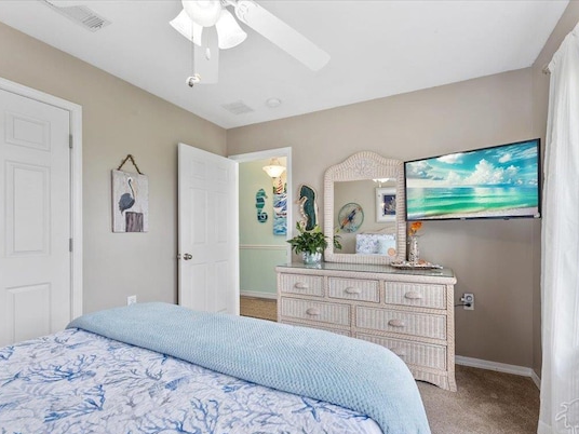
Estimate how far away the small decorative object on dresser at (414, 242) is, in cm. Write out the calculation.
Edges: (415, 221), (411, 263)
Physical size ≈ 37.7 cm
Apparent size = √((415 - 411)² + (263 - 221)²) = 42 px
Focal length ≈ 290 px
Distance from the camera = focal length · physical size / apparent size = 290 · 37.7 / 42 = 260.3 cm
